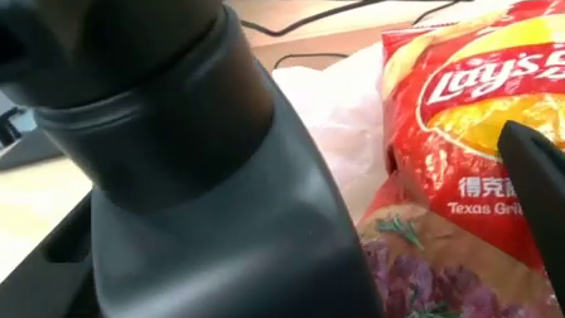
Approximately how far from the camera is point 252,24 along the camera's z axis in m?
0.525

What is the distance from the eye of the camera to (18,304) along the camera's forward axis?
7.1 cm

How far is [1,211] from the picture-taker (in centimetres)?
39.8

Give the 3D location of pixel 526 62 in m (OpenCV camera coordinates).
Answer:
(0.088, -0.035, 0.141)

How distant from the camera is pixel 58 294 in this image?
0.240 ft

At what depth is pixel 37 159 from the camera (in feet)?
1.522

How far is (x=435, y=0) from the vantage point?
0.421 m

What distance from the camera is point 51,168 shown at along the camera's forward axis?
0.444m

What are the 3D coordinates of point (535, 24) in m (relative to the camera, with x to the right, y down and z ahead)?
(0.100, -0.053, 0.154)

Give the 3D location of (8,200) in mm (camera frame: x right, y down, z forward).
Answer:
(-262, 39, 414)

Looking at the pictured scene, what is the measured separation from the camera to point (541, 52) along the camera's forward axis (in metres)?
0.143

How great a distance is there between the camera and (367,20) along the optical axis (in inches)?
18.20
